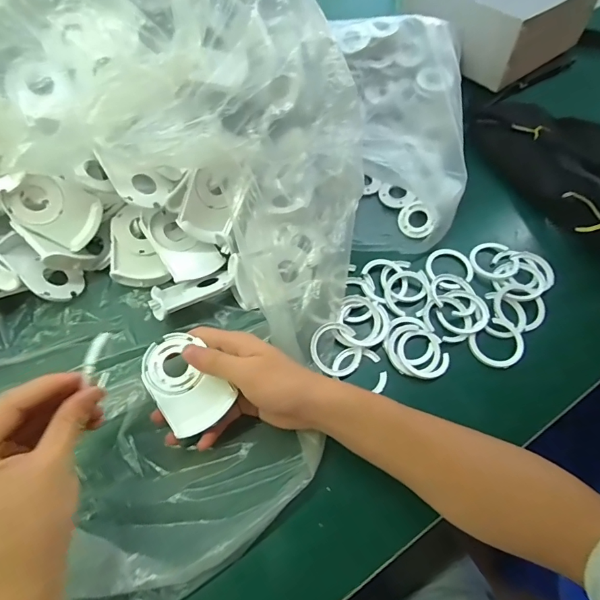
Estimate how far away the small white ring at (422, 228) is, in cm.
47.6
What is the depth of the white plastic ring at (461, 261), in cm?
45.6
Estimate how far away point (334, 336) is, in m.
0.396
